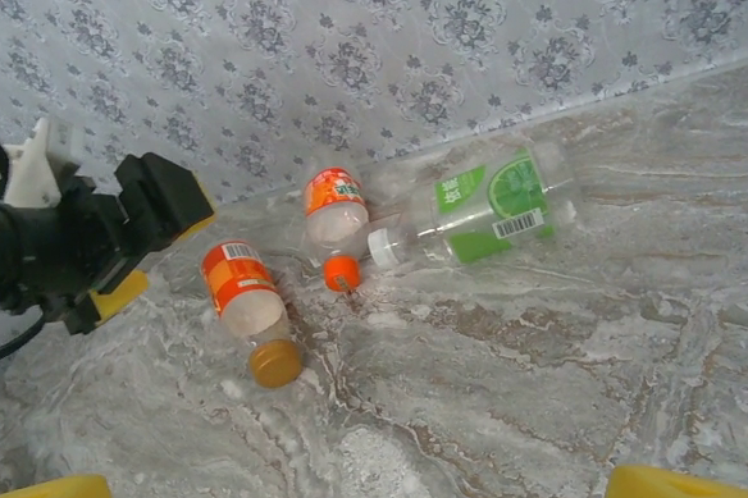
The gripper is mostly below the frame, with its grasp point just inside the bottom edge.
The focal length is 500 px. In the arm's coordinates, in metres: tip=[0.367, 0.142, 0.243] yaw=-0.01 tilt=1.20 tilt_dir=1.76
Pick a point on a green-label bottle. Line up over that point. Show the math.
Green-label bottle: pixel (480, 209)
Spot straight below the gripper: below the picture
Error right in the picture: about 0.019 m
Error up in the picture: about 0.250 m
Picture right, in the arm's axes = (cos(yaw), sin(yaw)) = (cos(-0.01), sin(-0.01)) = (1.000, -0.010)
Picture up, in the arm's axes = (-sin(yaw), cos(yaw)) = (0.010, 1.000)
Move = error right * picture right + error up * picture up = 0.019 * (1.000, -0.010) + 0.250 * (0.010, 1.000) = (0.021, 0.250) m
Target = tip + move = (0.367, 0.142) + (0.021, 0.250) = (0.388, 0.392) m
Length of the move = sqrt(0.021^2 + 0.250^2) = 0.251 m
Lined up to begin with (within 0.02 m)? 0.251 >= 0.02, so no
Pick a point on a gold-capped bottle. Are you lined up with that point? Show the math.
Gold-capped bottle: pixel (247, 305)
Spot straight below the gripper: below the picture
Error right in the picture: about -0.192 m
Error up in the picture: about 0.254 m
Picture right, in the arm's axes = (cos(yaw), sin(yaw)) = (cos(-0.01), sin(-0.01)) = (1.000, -0.010)
Picture up, in the arm's axes = (-sin(yaw), cos(yaw)) = (0.010, 1.000)
Move = error right * picture right + error up * picture up = -0.192 * (1.000, -0.010) + 0.254 * (0.010, 1.000) = (-0.189, 0.256) m
Target = tip + move = (0.367, 0.142) + (-0.189, 0.256) = (0.178, 0.398) m
Length of the move = sqrt((-0.189)^2 + 0.256^2) = 0.318 m
Lined up (within 0.02 m)? 0.318 >= 0.02, so no
